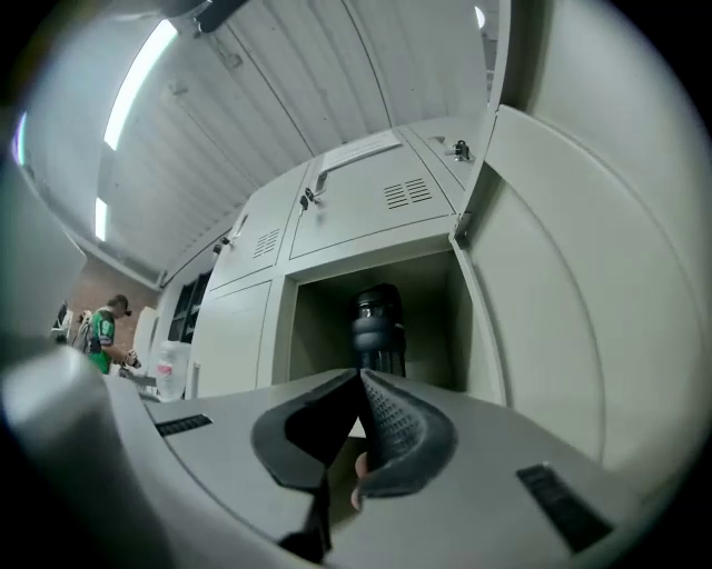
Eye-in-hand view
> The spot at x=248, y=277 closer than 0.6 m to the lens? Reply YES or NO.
YES
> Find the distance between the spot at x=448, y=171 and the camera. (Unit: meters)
Roughly 0.238 m.
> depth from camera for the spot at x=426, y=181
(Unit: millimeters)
About 244 mm.
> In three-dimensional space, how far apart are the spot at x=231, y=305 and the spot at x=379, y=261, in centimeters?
29.8 cm
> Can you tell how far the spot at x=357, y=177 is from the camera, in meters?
About 0.322 m.
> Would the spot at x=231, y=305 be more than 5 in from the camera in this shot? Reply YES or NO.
YES
